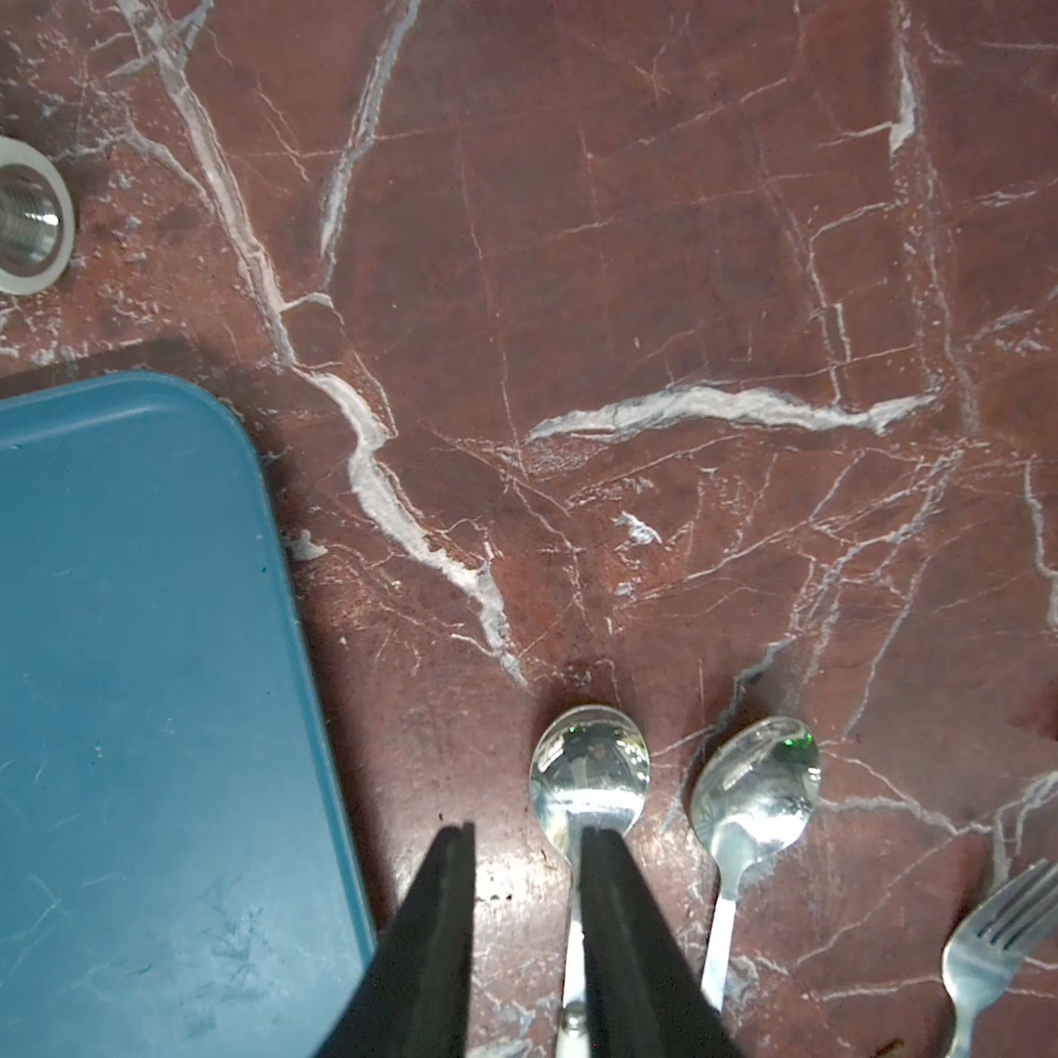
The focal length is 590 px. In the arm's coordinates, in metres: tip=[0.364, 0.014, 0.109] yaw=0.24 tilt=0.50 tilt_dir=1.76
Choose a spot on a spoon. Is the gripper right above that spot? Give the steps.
Spoon: pixel (592, 751)
Where the gripper would land: (519, 703)
Offset right in the image ~ 0.020 m
Offset up in the image ~ -0.006 m
Image right, in the arm's axes = (cos(yaw), sin(yaw)) = (cos(0.24), sin(0.24)) = (0.971, 0.238)
Image up, in the arm's axes = (-sin(yaw), cos(yaw)) = (-0.238, 0.971)
Move = offset right * image right + offset up * image up = 0.020 * (0.971, 0.238) + (-0.006) * (-0.238, 0.971) = (0.021, -0.001) m
New position = tip + move = (0.364, 0.014) + (0.021, -0.001) = (0.385, 0.013) m
Length of the move = sqrt(0.021**2 + (-0.001)**2) = 0.021 m
Lined up (within 0.02 m)? 0.021 >= 0.02, so no
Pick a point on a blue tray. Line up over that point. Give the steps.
Blue tray: pixel (22, 846)
Where the gripper would land: (519, 703)
Offset right in the image ~ -0.153 m
Offset up in the image ~ -0.039 m
Image right, in the arm's axes = (cos(yaw), sin(yaw)) = (cos(0.24), sin(0.24)) = (0.971, 0.238)
Image up, in the arm's axes = (-sin(yaw), cos(yaw)) = (-0.238, 0.971)
Move = offset right * image right + offset up * image up = -0.153 * (0.971, 0.238) + (-0.039) * (-0.238, 0.971) = (-0.139, -0.074) m
New position = tip + move = (0.364, 0.014) + (-0.139, -0.074) = (0.225, -0.060) m
Length of the move = sqrt((-0.139)**2 + (-0.074)**2) = 0.157 m
Lined up to begin with (within 0.02 m)? 0.157 >= 0.02, so no
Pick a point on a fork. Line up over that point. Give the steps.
Fork: pixel (1022, 912)
Where the gripper would land: (519, 703)
Offset right in the image ~ 0.161 m
Offset up in the image ~ -0.062 m
Image right, in the arm's axes = (cos(yaw), sin(yaw)) = (cos(0.24), sin(0.24)) = (0.971, 0.238)
Image up, in the arm's axes = (-sin(yaw), cos(yaw)) = (-0.238, 0.971)
Move = offset right * image right + offset up * image up = 0.161 * (0.971, 0.238) + (-0.062) * (-0.238, 0.971) = (0.171, -0.022) m
New position = tip + move = (0.364, 0.014) + (0.171, -0.022) = (0.535, -0.008) m
Length of the move = sqrt(0.171**2 + (-0.022)**2) = 0.172 m
Lined up to begin with (within 0.02 m)? 0.172 >= 0.02, so no
